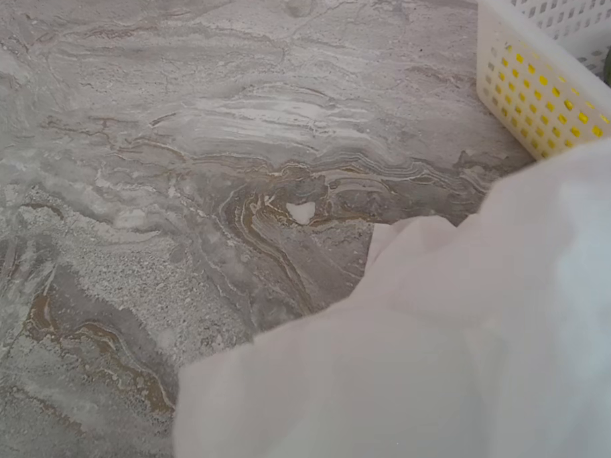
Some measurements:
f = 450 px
pixel (376, 52) depth from viewpoint = 41.5 centimeters
depth reading for pixel (223, 171) = 35.1 centimeters
depth reading for pixel (76, 116) = 37.4 centimeters
